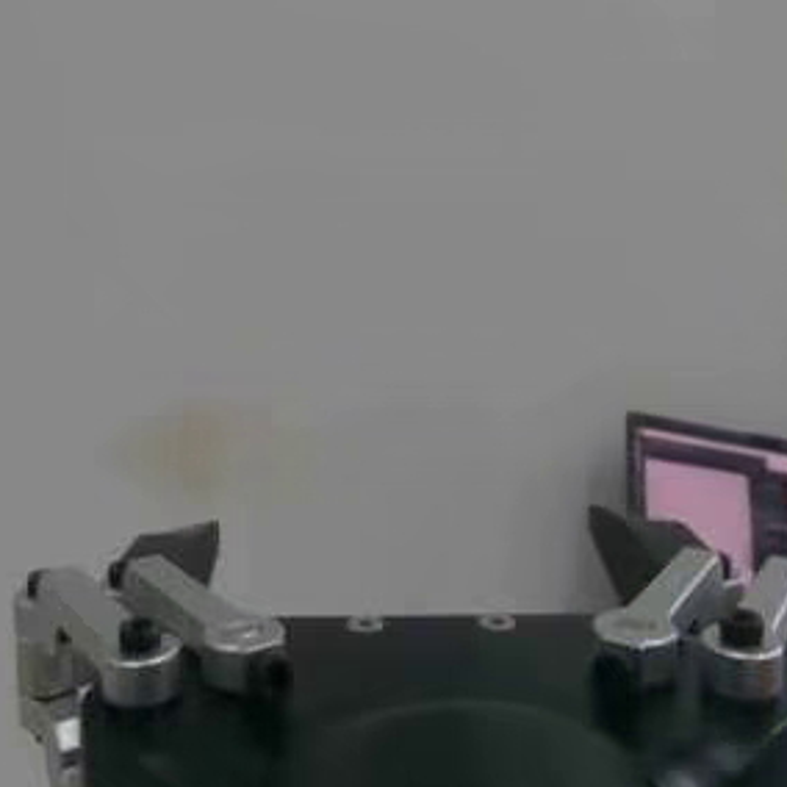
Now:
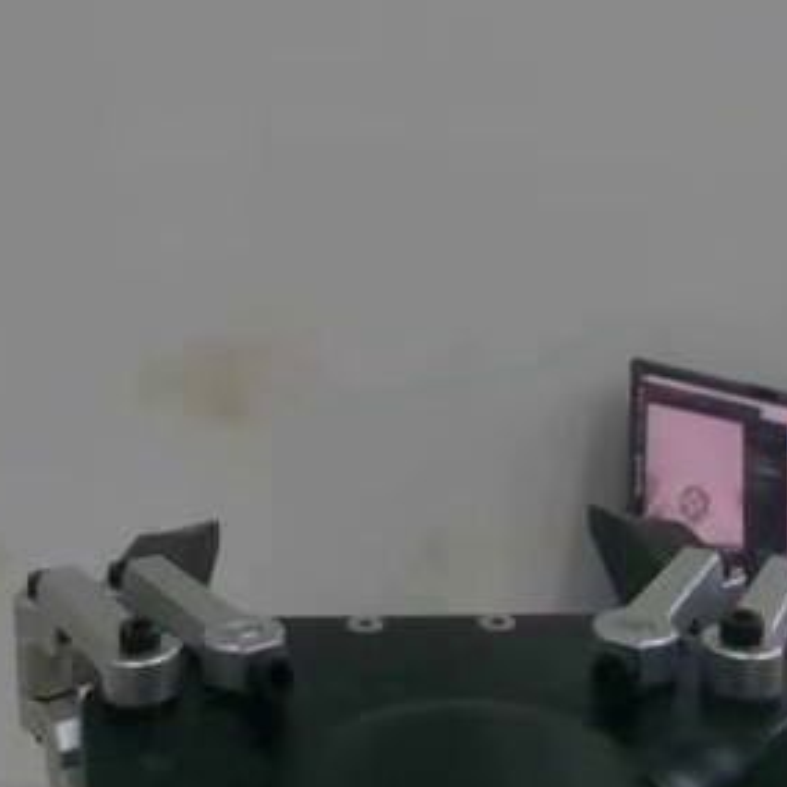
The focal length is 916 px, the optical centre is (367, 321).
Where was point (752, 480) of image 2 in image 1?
[760, 536]
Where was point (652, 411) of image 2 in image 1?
[650, 466]
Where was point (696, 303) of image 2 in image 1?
[691, 351]
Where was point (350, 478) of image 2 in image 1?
[330, 551]
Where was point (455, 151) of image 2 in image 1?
[430, 201]
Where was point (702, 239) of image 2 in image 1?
[693, 284]
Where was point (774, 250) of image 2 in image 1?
[769, 293]
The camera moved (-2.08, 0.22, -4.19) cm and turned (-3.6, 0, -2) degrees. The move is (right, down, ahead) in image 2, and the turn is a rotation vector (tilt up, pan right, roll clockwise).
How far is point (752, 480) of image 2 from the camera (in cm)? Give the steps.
Match in image 1: (760, 536)
Lens distortion: small
Corrected for the turn = (760, 536) rotated by (3.6, 0, 2) degrees = (748, 489)
Disparity in y = 489 - 480 = 9 px, too small to triangulate
Estimated depth ~ 85.8 cm
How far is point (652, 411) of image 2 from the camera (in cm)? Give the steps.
Match in image 1: (650, 466)
Lens distortion: small
Corrected for the turn = (650, 466) rotated by (3.6, 0, 2) degrees = (643, 417)
Disparity in x = 643 - 652 = -9 px, too small to triangulate
Estimated depth ~ 82.7 cm
